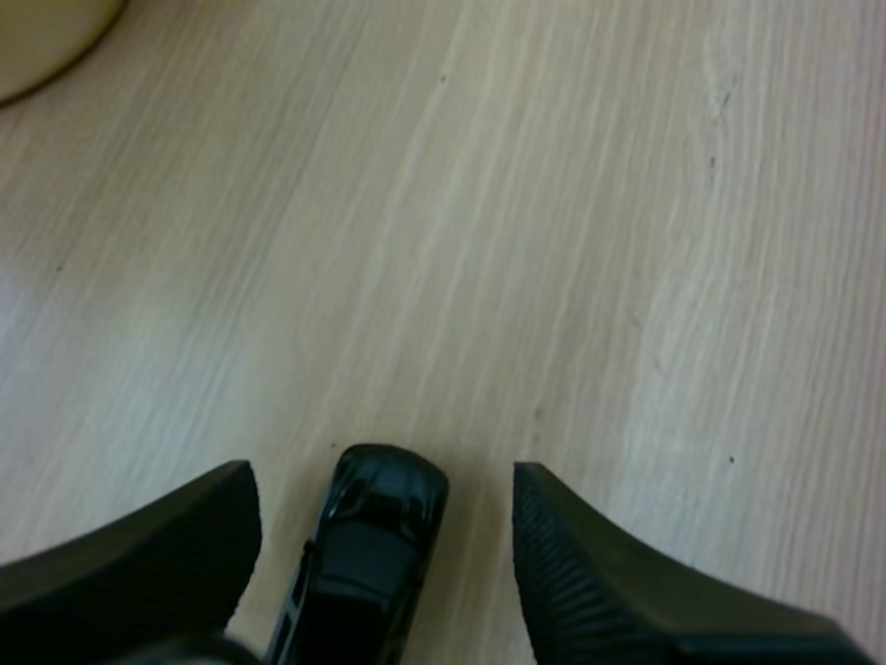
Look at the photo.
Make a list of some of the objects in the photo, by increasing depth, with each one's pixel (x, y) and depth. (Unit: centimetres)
glossy black object: [590, 590], 7.3 cm
glossy black object: [183, 561], 9.0 cm
glossy black object: [353, 595], 10.9 cm

